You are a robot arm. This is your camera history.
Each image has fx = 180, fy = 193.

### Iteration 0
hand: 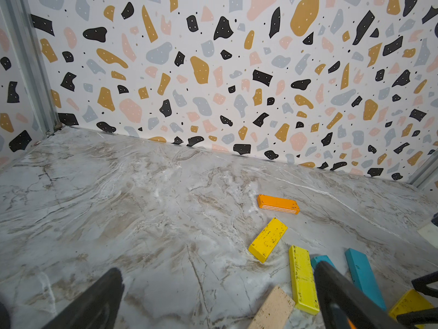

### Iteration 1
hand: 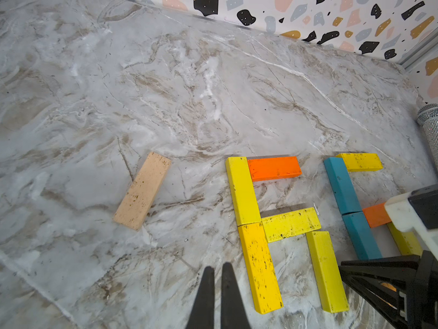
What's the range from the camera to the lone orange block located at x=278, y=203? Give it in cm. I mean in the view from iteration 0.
~39.4 cm

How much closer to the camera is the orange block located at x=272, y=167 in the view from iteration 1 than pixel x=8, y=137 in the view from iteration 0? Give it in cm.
9.2 cm

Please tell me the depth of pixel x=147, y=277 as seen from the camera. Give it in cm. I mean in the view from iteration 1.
~18.9 cm

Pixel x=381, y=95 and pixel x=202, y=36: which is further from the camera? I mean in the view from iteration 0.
pixel x=381, y=95

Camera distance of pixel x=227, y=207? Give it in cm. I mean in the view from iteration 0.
~36.7 cm

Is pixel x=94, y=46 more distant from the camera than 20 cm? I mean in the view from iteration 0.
yes

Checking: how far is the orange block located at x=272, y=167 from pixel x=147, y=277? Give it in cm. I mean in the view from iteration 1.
~21.1 cm

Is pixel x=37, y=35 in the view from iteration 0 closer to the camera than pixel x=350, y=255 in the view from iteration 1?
no

